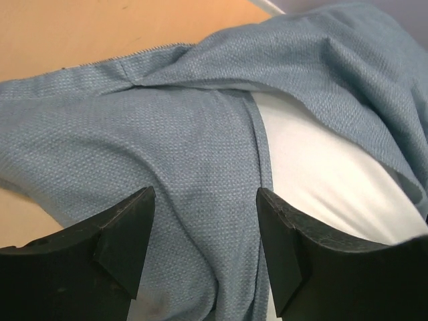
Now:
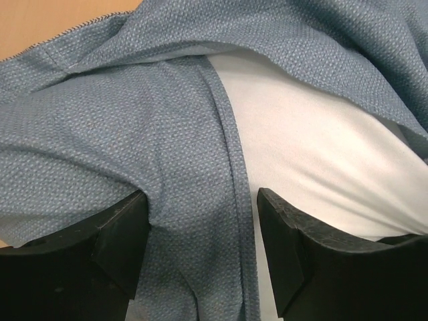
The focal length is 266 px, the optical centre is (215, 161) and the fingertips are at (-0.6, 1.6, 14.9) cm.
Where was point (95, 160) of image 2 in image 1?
[151, 158]
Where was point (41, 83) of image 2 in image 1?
[111, 89]
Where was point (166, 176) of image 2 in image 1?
[210, 182]
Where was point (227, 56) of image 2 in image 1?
[267, 95]
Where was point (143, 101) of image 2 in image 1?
[197, 119]
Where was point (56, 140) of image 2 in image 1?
[127, 136]
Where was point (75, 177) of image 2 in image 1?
[133, 169]
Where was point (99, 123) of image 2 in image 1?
[161, 129]
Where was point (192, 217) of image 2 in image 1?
[226, 221]
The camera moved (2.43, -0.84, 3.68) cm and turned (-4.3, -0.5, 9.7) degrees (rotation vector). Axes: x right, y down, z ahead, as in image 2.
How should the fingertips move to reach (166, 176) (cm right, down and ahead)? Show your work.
Same point in image 1: (210, 182)
Lens distortion: small
Without the rotation = (210, 182) rotated by (4.3, 0.5, -9.7) degrees = (214, 162)
Shift in x = 214 - 166 = 48 px
Pixels from centre = 214 - 215 = -1 px
Depth = (focal length × move right - pixels from centre × move ahead) / shift = (266 × 2.43 - (-1) × 3.68) / 48 = (646.38 - (-3.68)) / 48 = 650.06 / 48 = 13.5 cm
Right of the camera = (x - centre x) × depth / focal length = (166 - 215) × 13.5 / 266 = -2.5 cm
Down from the camera = (y - centre y) × depth / focal length = (176 - 161) × 13.5 / 266 = 0.8 cm
From the fingertips = (right, down, depth) - fingertips = (-2.5, 0.8, 13.5) - (-0.6, 1.6, 14.9) = (-1.9, -0.8, -1.4) cm
Is that point where the fingertips would close? maybe
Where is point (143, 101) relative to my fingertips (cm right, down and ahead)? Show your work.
Same point in image 1: (197, 119)
Lens distortion: small
Without the rotation = (197, 119) rotated by (4.3, 0.5, -9.7) degrees = (190, 102)
Shift in x = 190 - 143 = 47 px
Pixels from centre = 190 - 215 = -25 px
Depth = (focal length × move right - pixels from centre × move ahead) / shift = (266 × 2.43 - (-25) × 3.68) / 47 = (646.38 - (-92)) / 47 = 738.38 / 47 = 15.7 cm
Right of the camera = (x - centre x) × depth / focal length = (143 - 215) × 15.7 / 266 = -4.2 cm
Down from the camera = (y - centre y) × depth / focal length = (101 - 161) × 15.7 / 266 = -3.5 cm
From the fingertips = (right, down, depth) - fingertips = (-4.2, -3.5, 15.7) - (-0.6, 1.6, 14.9) = (-3.6, -5.1, 0.8) cm
Is that point where the fingertips would close? no
